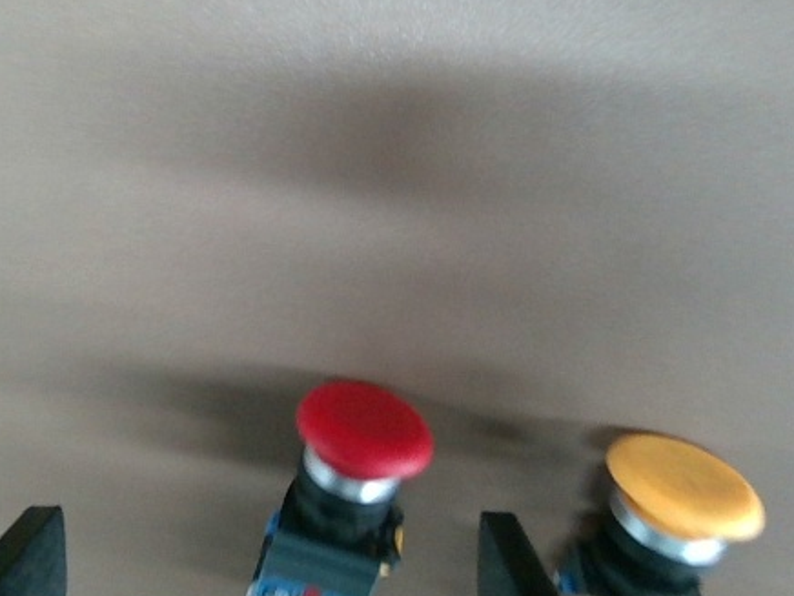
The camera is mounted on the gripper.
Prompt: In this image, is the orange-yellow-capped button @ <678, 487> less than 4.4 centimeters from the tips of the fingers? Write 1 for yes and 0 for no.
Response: 0

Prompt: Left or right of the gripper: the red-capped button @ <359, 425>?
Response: right

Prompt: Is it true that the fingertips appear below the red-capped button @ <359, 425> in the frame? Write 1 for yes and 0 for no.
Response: 1

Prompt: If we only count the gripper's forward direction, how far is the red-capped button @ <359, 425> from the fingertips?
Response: 2.8 centimeters

